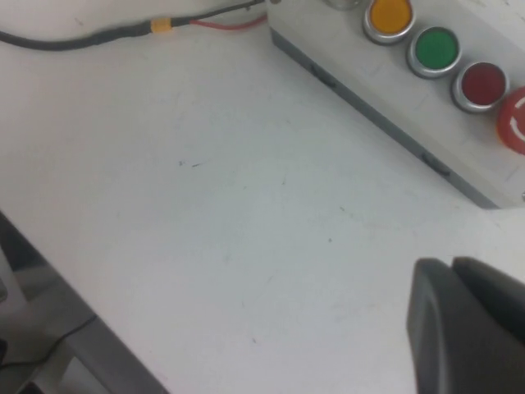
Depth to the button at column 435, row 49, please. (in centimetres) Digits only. 28.4
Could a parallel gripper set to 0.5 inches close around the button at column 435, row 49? no
